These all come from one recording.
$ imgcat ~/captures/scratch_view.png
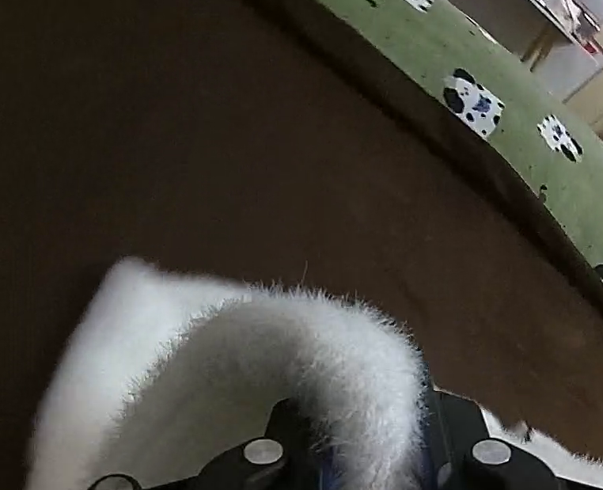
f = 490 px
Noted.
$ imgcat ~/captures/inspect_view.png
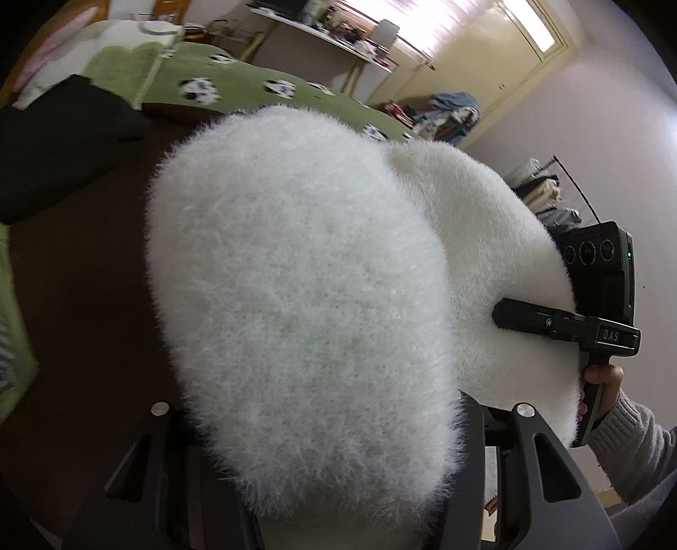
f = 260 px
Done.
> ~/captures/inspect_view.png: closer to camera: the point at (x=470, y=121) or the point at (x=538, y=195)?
The point at (x=538, y=195)
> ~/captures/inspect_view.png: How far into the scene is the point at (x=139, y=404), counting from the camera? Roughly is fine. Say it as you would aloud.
Twenty-five centimetres
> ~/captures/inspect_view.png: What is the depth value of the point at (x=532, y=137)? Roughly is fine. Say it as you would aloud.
One hundred sixty-two centimetres
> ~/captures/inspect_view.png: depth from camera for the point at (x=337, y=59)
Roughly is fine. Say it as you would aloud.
One hundred thirty-eight centimetres
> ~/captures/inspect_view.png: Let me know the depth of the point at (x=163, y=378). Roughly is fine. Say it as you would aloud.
Twenty-nine centimetres
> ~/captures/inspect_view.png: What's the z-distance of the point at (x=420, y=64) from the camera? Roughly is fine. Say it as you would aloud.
One hundred forty-six centimetres
